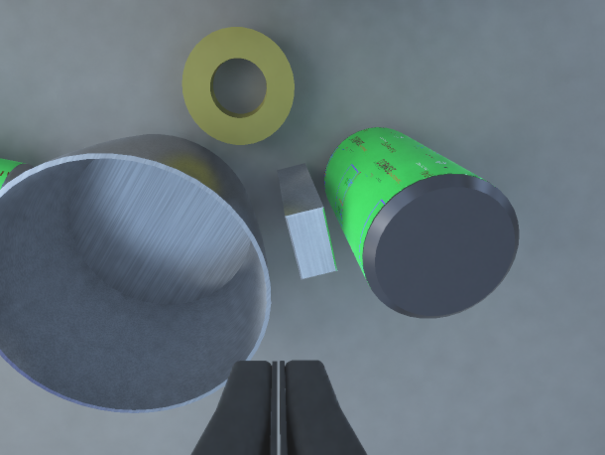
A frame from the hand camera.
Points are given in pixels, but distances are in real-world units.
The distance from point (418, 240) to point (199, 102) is 5.8 inches.
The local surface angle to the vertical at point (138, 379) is 3°.
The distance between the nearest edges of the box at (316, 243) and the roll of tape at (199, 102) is 1.0 inches.
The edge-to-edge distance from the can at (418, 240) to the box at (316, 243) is 0.3 inches.
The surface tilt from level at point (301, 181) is 90°.
